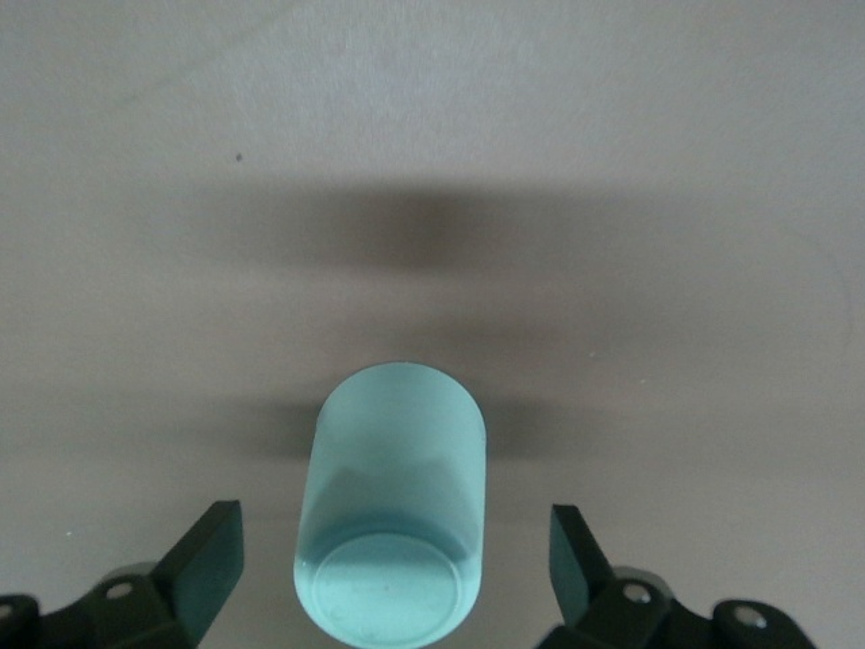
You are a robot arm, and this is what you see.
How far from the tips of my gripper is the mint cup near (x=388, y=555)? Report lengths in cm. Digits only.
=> 2.2
